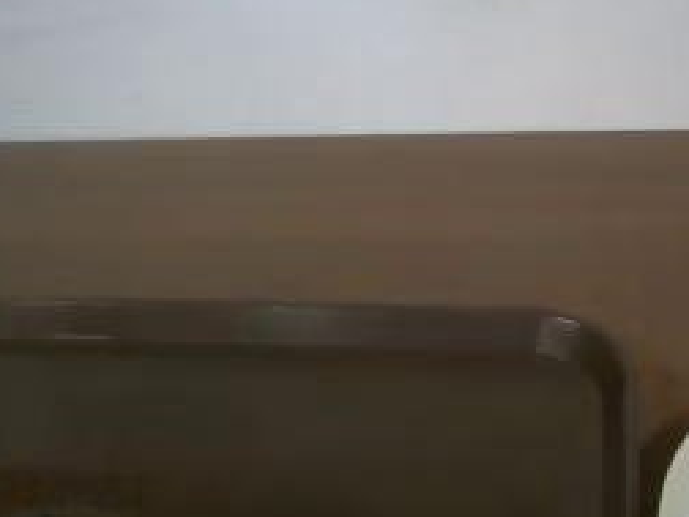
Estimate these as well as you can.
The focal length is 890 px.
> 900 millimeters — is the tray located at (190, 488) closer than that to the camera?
yes
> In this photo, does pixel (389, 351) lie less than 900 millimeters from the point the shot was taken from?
yes
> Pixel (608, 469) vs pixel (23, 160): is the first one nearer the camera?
yes
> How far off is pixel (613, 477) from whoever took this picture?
roughly 318 millimeters
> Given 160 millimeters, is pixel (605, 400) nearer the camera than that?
no
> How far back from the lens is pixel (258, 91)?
roughly 653 millimeters
